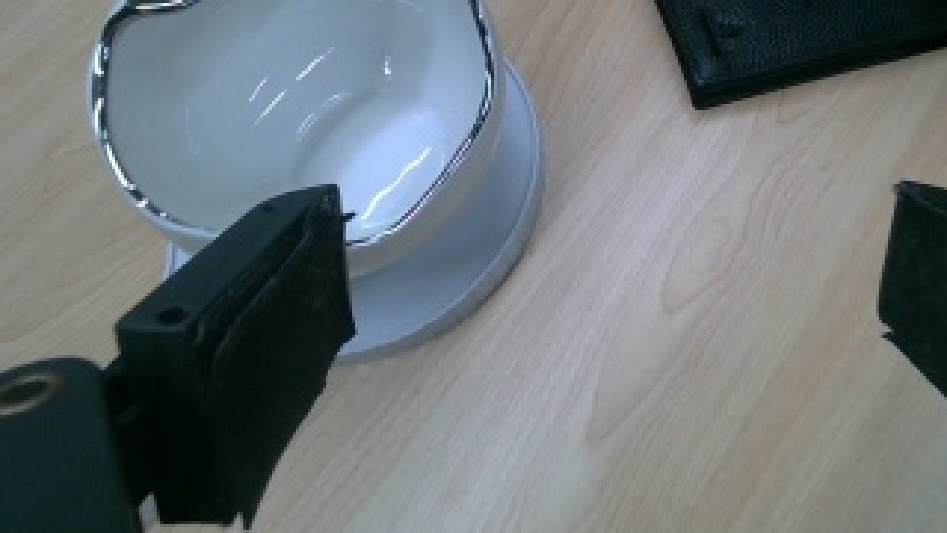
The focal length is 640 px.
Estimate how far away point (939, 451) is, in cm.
21.5
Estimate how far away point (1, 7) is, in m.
0.376
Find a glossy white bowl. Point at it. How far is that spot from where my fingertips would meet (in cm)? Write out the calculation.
Where the fingertips would meet: at (599, 220), depth ≈ 11.4 cm
Glossy white bowl: at (297, 54), depth ≈ 25.9 cm
Forward = object depth - fingertip depth = 25.9 - 11.4 = 14.5 cm
Right of the fingertips ≈ -11.0 cm
Down from the fingertips ≈ -5.7 cm
Distance = √(forward² + right² + down²) = √(14.5² + (-11.0)² + (-5.7)²) = 19.1 cm
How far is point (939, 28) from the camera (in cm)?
27.6
